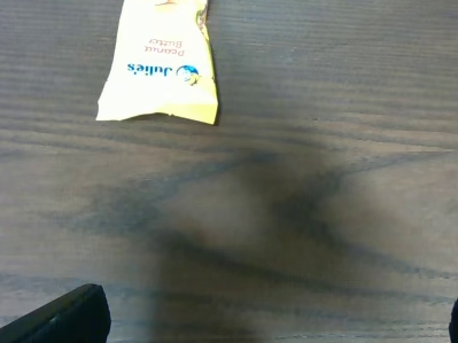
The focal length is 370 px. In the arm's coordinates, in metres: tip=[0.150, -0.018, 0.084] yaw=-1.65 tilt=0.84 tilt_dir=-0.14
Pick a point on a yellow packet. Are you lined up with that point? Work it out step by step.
Yellow packet: pixel (161, 82)
Going straight down, the gripper lands at: (260, 313)
Offset right in the image: about -0.059 m
Offset up in the image: about 0.119 m
Image right, in the arm's axes = (cos(yaw), sin(yaw)) = (cos(-1.65), sin(-1.65)) = (-0.079, -0.997)
Image up, in the arm's axes = (-sin(yaw), cos(yaw)) = (0.997, -0.079)
Move = offset right * image right + offset up * image up = -0.059 * (-0.079, -0.997) + 0.119 * (0.997, -0.079) = (0.123, 0.049) m
Goal = tip + move = (0.150, -0.018) + (0.123, 0.049) = (0.273, 0.031) m
Length of the move = sqrt(0.123^2 + 0.049^2) = 0.132 m
Lined up (within 0.02 m)? 0.132 >= 0.02, so no
